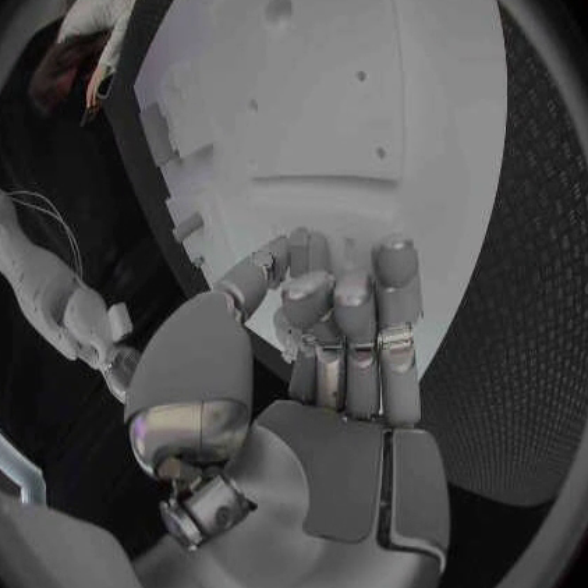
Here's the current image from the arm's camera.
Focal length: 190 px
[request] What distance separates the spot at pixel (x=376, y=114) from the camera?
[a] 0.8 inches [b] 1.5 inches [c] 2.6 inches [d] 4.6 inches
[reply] c
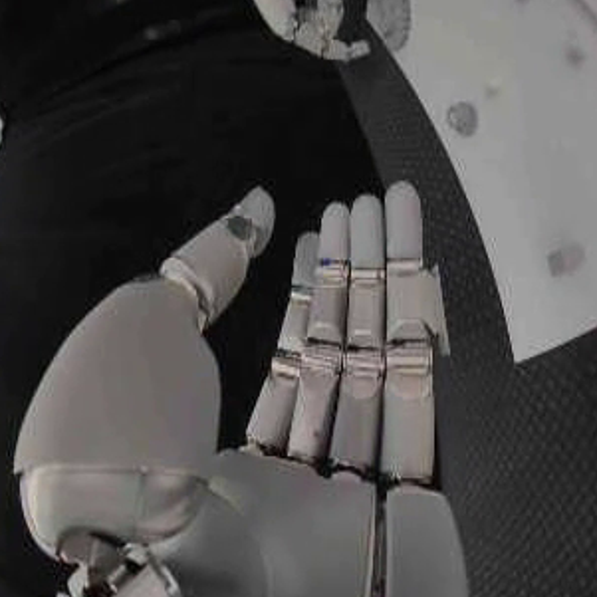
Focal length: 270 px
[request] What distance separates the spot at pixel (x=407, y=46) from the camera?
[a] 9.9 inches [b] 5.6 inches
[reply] a
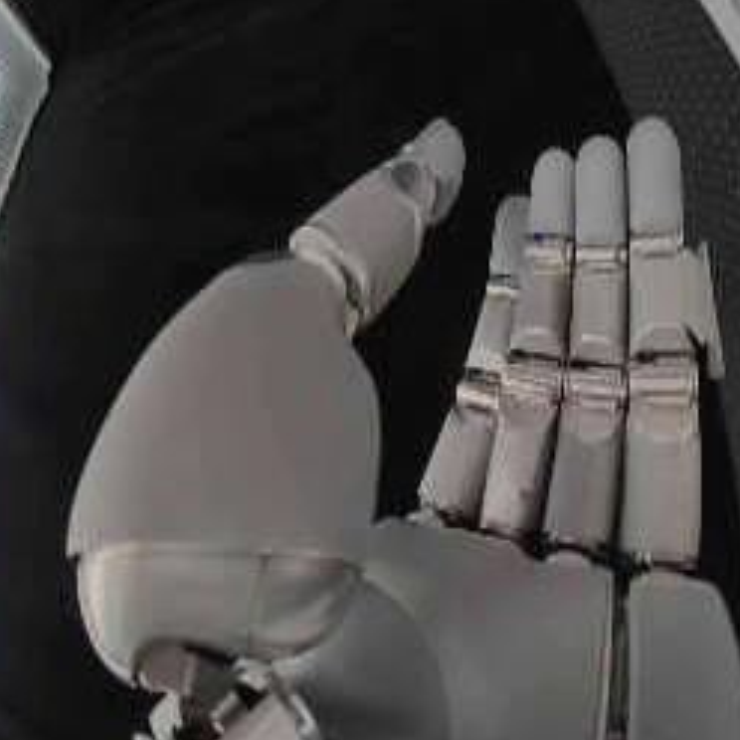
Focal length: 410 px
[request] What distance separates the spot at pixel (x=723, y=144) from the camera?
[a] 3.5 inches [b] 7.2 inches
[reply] b
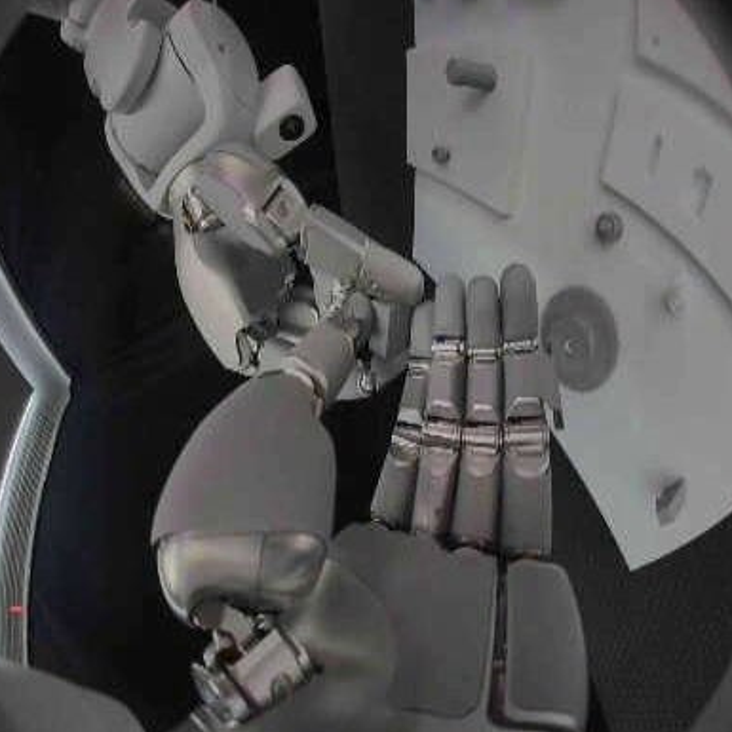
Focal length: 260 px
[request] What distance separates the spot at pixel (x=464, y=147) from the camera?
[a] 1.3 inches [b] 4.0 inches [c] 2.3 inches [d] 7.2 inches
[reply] d
